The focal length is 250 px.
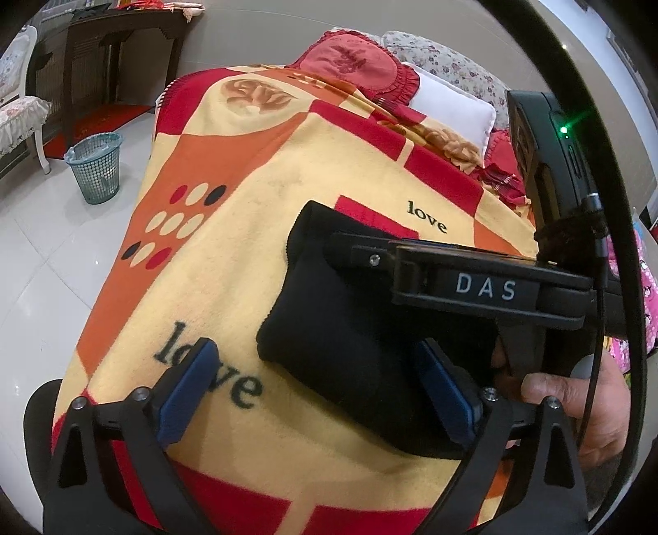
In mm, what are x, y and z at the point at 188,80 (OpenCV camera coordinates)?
(-273, -401, 377)

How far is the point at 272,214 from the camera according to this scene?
0.605ft

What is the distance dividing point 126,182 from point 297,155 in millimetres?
1025

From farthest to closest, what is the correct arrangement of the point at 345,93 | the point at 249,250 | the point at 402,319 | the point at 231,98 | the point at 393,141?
the point at 345,93, the point at 231,98, the point at 393,141, the point at 249,250, the point at 402,319

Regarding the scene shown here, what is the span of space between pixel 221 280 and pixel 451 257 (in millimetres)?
117

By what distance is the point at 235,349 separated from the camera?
11.9 centimetres

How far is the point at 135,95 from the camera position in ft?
3.98

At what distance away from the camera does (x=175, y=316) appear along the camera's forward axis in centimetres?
11.6

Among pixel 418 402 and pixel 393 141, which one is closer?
pixel 418 402

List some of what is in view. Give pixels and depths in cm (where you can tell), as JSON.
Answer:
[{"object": "blue wastebasket", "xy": [97, 166]}, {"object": "white pillow", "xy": [452, 106], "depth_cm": 62.7}, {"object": "red pillow", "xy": [353, 62], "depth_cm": 62.7}, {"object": "black pants", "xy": [349, 325], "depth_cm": 11.9}]

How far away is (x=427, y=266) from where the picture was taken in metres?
0.08

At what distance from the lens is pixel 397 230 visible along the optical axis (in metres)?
0.23

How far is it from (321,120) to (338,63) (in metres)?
0.62

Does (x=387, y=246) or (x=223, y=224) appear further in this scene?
(x=223, y=224)

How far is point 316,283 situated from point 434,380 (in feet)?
0.24

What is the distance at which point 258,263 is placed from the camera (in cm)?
15.4

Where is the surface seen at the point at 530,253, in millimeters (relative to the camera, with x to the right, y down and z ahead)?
(337, -24, 292)

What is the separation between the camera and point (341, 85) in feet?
1.98
